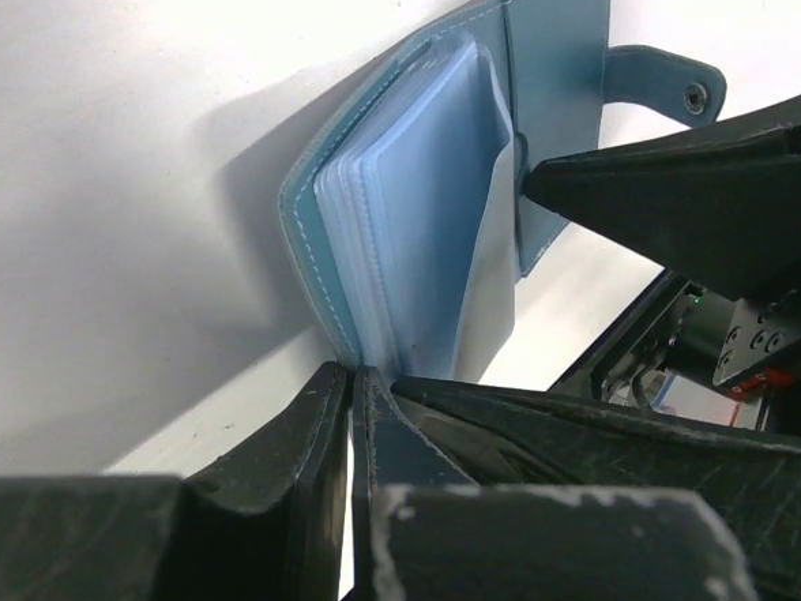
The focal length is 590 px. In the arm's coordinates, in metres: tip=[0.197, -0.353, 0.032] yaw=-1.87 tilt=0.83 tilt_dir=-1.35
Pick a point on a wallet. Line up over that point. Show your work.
Wallet: at (416, 232)
Spot straight below the gripper: (298, 336)
Offset right in the image ≈ 0.014 m
Offset up in the image ≈ 0.036 m
Image right, in the arm's axes = (cos(yaw), sin(yaw)) = (cos(-1.87), sin(-1.87)) = (-0.295, -0.956)
Image up, in the arm's axes = (-sin(yaw), cos(yaw)) = (0.956, -0.295)
Move = offset right · image right + offset up · image up = 0.014 · (-0.295, -0.956) + 0.036 · (0.956, -0.295) = (0.030, -0.024) m
New position = tip + move = (0.197, -0.353) + (0.030, -0.024) = (0.227, -0.377) m
Length of the move = √(0.030² + (-0.024)²) = 0.038 m
Lined up before moving (within 0.02 m)? 0.038 ≥ 0.02, so no
